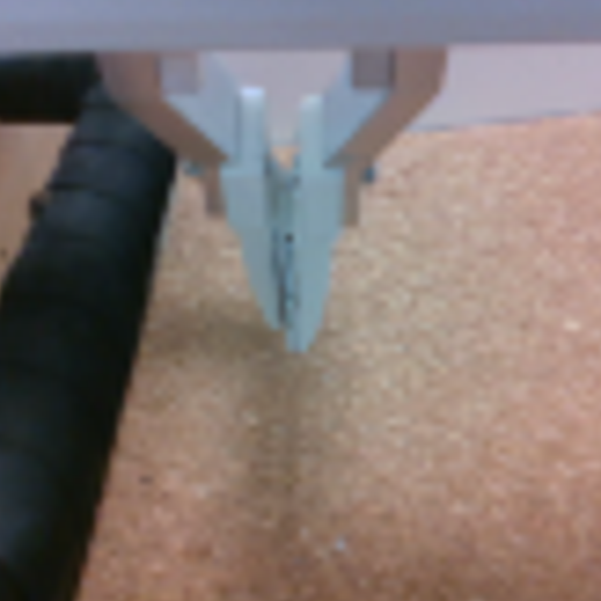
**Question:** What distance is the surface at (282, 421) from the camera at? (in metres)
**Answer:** That's 0.330 m.

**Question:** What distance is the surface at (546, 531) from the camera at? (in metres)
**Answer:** That's 0.276 m.

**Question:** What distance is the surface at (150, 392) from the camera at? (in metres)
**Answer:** That's 0.353 m.

